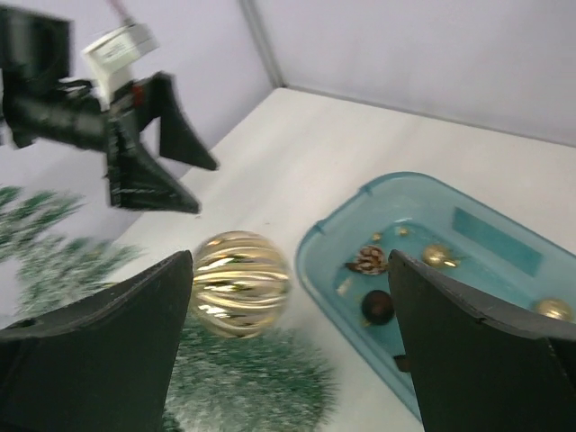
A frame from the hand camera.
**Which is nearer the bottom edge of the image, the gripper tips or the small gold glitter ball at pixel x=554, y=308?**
The small gold glitter ball at pixel x=554, y=308

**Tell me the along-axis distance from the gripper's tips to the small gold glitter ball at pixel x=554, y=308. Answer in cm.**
Approx. 9.6 centimeters

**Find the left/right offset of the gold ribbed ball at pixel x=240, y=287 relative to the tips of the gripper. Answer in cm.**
3.1 centimeters left

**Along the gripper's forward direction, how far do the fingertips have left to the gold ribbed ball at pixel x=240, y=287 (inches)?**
Approx. 1.0 inches

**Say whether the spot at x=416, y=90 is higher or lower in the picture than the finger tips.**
Higher

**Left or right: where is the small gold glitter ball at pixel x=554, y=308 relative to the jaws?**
Right

